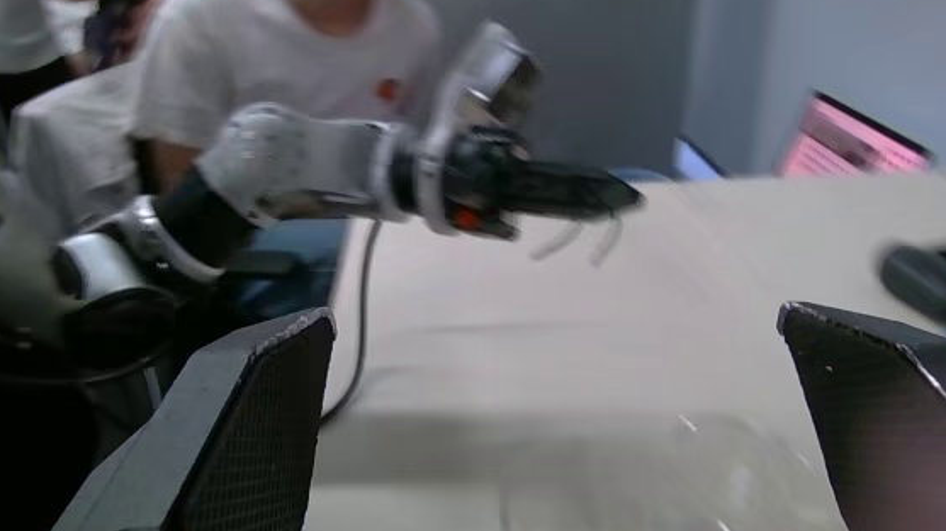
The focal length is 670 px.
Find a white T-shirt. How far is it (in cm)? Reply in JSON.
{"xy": [230, 44], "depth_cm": 87.4}
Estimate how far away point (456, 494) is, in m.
0.403
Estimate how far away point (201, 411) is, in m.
0.066
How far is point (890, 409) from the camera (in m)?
0.076
